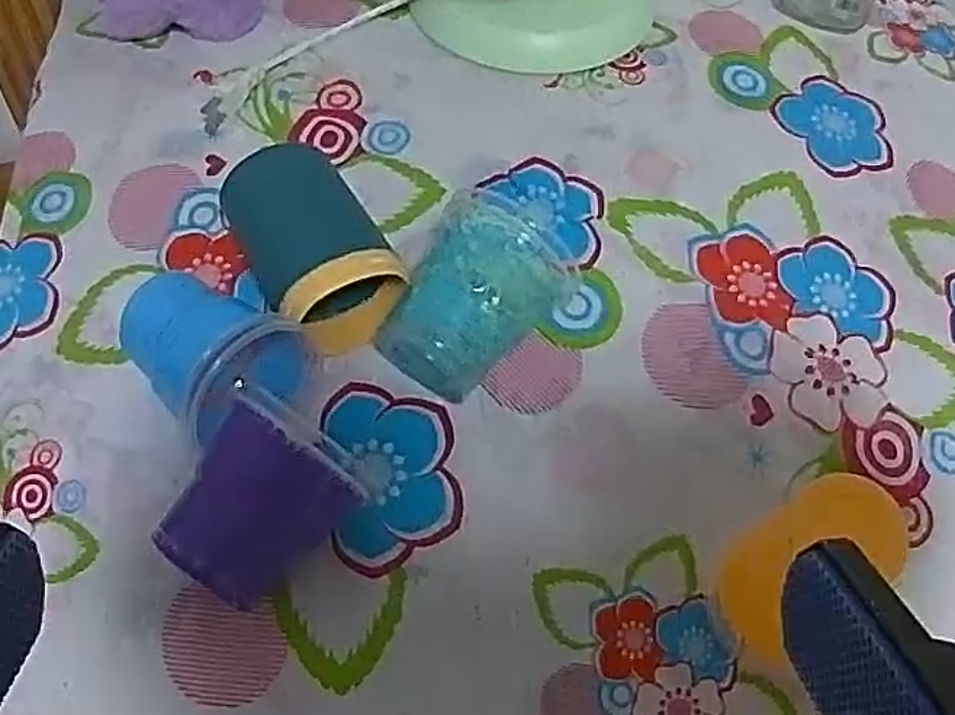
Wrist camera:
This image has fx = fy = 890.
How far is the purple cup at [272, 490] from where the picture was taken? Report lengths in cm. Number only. 34.8
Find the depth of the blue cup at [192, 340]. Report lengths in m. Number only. 0.387
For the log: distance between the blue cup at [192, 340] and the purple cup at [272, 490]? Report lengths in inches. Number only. 3.2
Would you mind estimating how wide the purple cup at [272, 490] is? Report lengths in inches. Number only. 2.4
